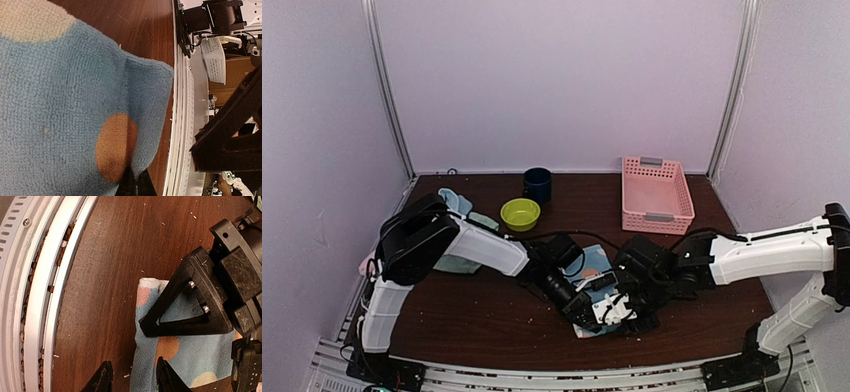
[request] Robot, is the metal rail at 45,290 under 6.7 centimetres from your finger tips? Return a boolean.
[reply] false
